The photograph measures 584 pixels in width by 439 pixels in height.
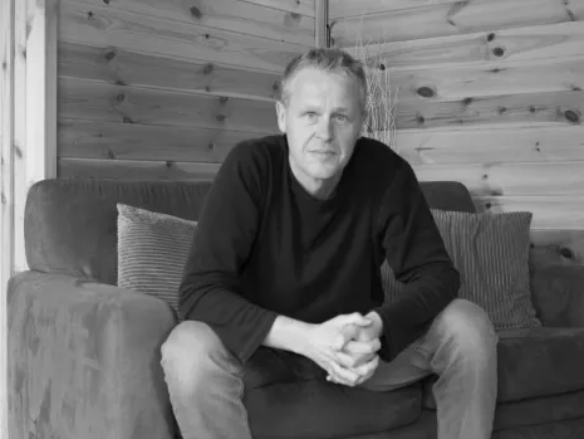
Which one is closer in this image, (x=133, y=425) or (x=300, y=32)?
(x=133, y=425)

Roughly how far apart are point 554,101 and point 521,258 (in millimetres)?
736

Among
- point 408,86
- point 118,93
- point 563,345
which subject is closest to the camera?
point 563,345

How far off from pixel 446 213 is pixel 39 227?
125 cm

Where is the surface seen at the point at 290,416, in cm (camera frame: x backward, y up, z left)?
(-220, -44, 0)

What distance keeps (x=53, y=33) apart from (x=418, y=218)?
134 cm

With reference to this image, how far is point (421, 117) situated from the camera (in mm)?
3920

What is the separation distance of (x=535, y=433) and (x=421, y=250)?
669mm

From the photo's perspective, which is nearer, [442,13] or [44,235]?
[44,235]

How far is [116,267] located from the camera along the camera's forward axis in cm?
270

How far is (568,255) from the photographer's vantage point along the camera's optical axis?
3524mm

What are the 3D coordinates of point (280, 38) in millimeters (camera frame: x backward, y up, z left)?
(-3892, 707, 44)

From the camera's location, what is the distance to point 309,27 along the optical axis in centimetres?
406

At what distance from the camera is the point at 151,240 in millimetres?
2603

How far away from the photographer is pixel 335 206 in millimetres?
2332

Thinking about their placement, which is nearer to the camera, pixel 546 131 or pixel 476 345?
pixel 476 345

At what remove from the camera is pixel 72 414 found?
7.73ft

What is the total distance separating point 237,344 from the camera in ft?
6.79

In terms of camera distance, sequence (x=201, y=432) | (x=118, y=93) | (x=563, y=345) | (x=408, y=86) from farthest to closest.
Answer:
1. (x=408, y=86)
2. (x=118, y=93)
3. (x=563, y=345)
4. (x=201, y=432)

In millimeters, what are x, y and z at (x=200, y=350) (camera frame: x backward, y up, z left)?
(-2047, -268, 188)

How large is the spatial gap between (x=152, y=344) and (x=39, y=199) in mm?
789

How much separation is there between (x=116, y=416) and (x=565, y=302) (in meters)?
1.49

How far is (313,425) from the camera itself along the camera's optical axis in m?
2.22
